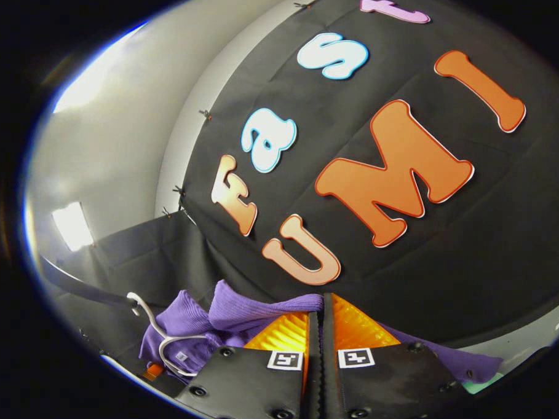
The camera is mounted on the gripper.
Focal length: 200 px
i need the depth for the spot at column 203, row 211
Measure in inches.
45 inches.

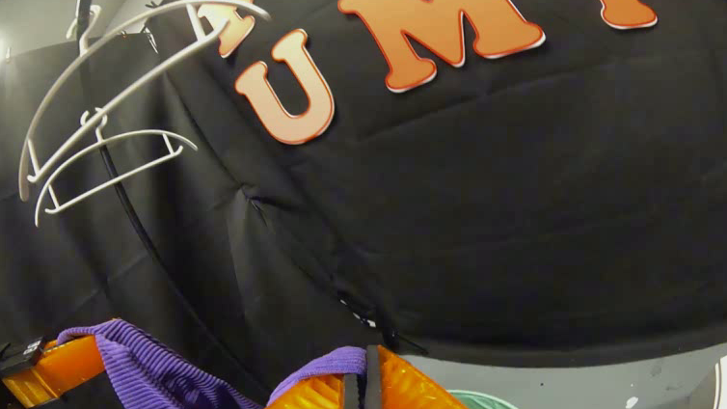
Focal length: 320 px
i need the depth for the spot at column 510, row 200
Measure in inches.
26 inches.

